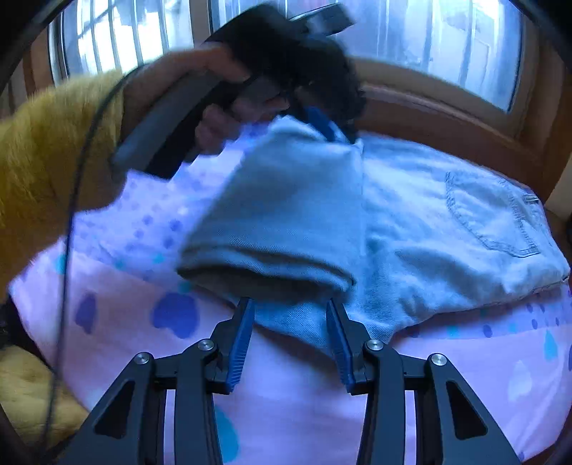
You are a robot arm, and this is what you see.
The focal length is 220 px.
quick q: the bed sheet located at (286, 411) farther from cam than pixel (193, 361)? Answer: yes
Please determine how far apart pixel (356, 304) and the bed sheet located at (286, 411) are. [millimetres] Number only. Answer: 81
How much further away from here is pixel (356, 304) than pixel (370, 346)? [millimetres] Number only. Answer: 56
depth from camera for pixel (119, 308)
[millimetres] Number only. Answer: 144
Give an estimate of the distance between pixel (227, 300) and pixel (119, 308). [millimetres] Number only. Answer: 104
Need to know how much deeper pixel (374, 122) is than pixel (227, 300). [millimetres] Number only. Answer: 178
